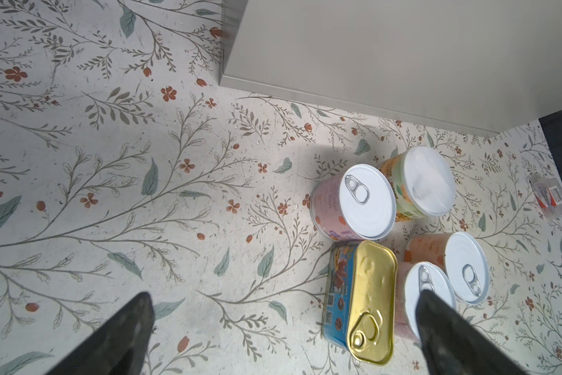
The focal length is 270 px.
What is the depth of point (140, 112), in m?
0.28
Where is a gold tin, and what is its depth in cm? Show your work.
Pixel: (360, 292)
Edges: (325, 300), (394, 304)
Size in the image = √((394 − 325)² + (304 − 300)²) = 69 px
Actual size ≈ 7.0 cm
Depth = focal length × actual size / size in the image = 270 × 7.0 / 69 = 27.4 cm
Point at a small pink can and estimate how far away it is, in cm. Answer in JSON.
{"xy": [352, 210], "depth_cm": 27.1}
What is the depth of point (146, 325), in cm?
9.0
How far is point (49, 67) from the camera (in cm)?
25.3
